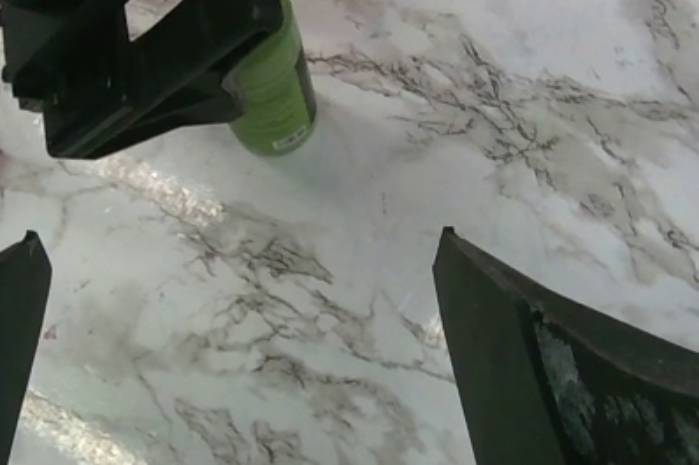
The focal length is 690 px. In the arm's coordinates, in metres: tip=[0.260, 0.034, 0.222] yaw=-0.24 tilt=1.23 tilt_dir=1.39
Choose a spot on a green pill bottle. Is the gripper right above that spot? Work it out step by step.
Green pill bottle: pixel (273, 88)
Where the gripper would land: (327, 350)
Offset right in the image ~ -0.013 m
Offset up in the image ~ 0.105 m
Image right, in the arm's axes = (cos(yaw), sin(yaw)) = (cos(-0.24), sin(-0.24)) = (0.971, -0.238)
Image up, in the arm's axes = (-sin(yaw), cos(yaw)) = (0.238, 0.971)
Move = offset right * image right + offset up * image up = -0.013 * (0.971, -0.238) + 0.105 * (0.238, 0.971) = (0.012, 0.105) m
Goal = tip + move = (0.260, 0.034) + (0.012, 0.105) = (0.272, 0.139) m
Distance to move = sqrt(0.012**2 + 0.105**2) = 0.106 m
Lined up (within 0.02 m)? 0.106 >= 0.02, so no
